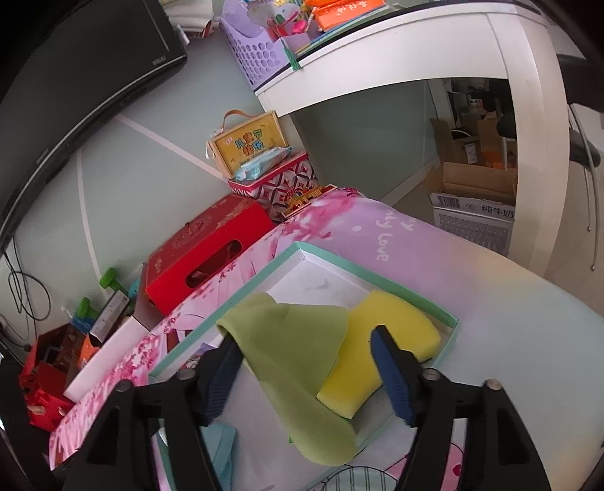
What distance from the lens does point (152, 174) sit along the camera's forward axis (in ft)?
1.79

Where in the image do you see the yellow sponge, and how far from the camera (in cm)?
[407, 320], 15.5 cm

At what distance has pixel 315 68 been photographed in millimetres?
344

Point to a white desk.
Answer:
[415, 49]

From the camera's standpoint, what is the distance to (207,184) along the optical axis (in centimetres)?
65.3

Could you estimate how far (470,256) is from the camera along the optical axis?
0.21 meters

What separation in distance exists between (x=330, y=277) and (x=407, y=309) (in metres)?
0.13

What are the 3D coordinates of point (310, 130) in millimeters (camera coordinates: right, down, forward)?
(18, -511, 766)

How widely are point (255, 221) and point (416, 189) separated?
42.11 inches

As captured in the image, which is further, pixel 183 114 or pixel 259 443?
pixel 183 114

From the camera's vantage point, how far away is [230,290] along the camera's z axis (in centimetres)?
35.0

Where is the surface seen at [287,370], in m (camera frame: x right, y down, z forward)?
(-0.010, 0.053, 0.112)

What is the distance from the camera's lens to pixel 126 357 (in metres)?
0.35

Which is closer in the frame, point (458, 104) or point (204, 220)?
point (204, 220)

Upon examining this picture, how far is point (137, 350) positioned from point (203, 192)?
505 mm

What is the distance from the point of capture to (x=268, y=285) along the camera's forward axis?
1.009 feet

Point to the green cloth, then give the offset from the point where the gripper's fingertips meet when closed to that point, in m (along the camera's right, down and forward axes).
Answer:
[298,363], offset (-0.005, 0.016, -0.011)

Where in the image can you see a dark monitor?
(76,76)

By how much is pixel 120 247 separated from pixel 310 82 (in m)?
0.70

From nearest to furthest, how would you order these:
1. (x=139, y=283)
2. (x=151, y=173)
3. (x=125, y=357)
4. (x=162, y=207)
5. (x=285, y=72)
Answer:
(x=125, y=357), (x=285, y=72), (x=139, y=283), (x=151, y=173), (x=162, y=207)

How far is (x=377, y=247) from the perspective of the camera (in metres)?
0.28
